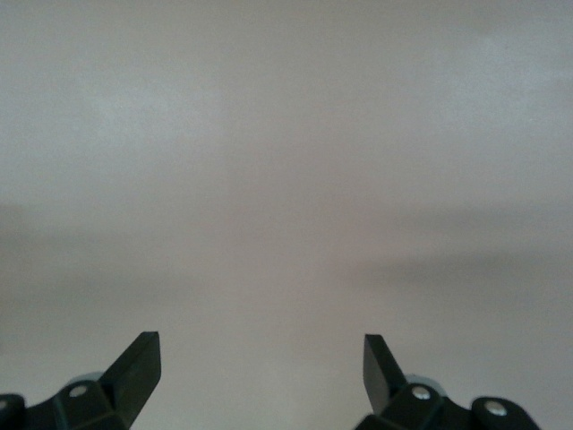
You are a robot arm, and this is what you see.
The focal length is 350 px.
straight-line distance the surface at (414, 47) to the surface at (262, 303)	424 mm
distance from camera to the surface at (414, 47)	461 mm
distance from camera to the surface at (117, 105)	494 mm
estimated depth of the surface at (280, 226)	515 mm
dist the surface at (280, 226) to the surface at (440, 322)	288 mm
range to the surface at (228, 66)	477 mm
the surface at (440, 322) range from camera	531 mm
